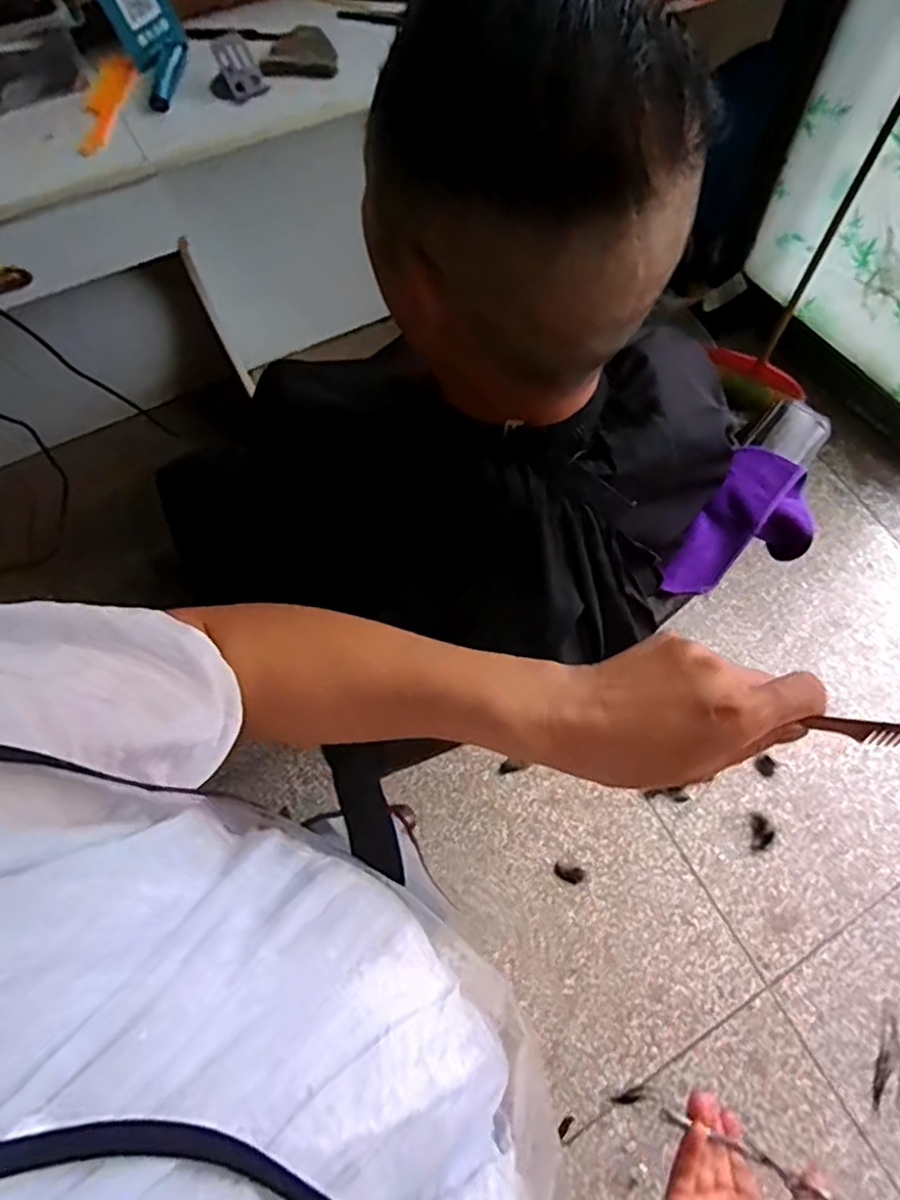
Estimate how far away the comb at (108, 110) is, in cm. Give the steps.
Edge pixels: (127, 58), (81, 155)
Real span ~ 17.4 cm
Span in pixels = sqrt((127 - 81)**2 + (155 - 58)**2) = 107 px
Focal length ~ 650 px
Depth = focal length * real span / span in pixels = 650 * 17.4 / 107 = 105.7 cm
